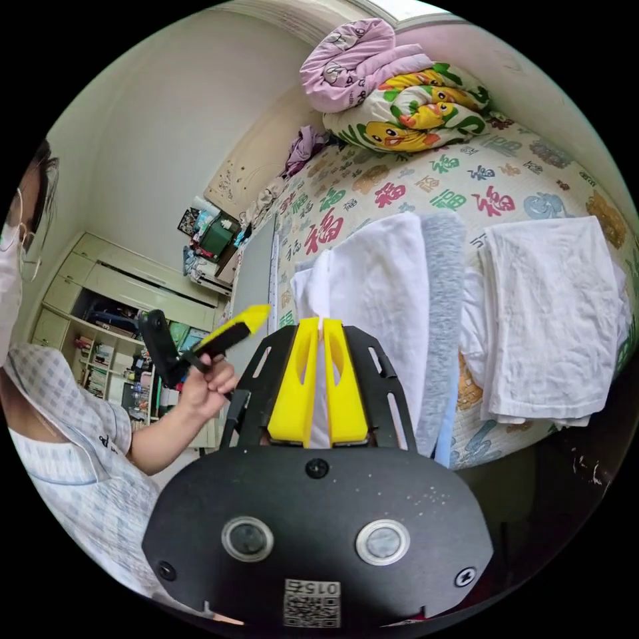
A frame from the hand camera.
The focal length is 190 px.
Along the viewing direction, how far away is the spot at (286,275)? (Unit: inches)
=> About 40.8 in
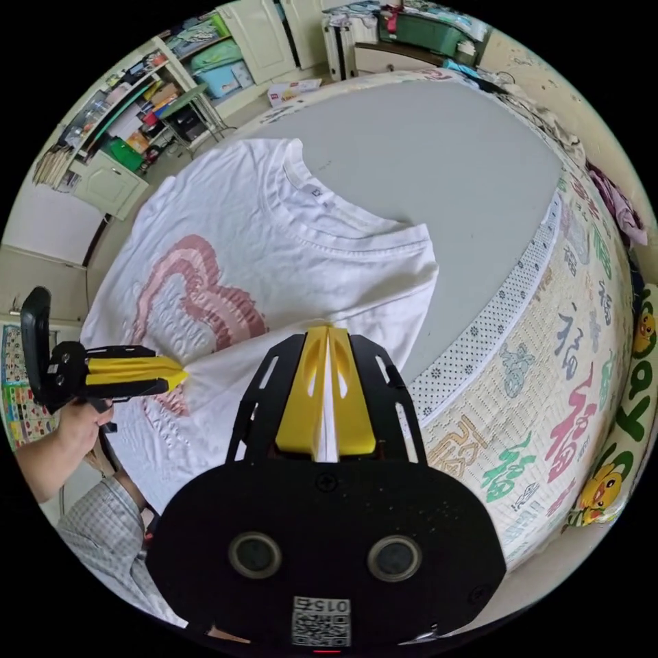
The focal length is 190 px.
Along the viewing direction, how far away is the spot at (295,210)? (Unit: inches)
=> About 10.0 in
